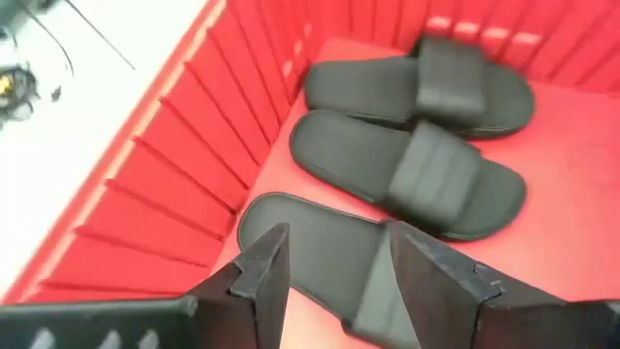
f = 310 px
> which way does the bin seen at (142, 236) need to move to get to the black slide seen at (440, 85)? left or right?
right
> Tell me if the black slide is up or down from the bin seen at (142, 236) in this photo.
up
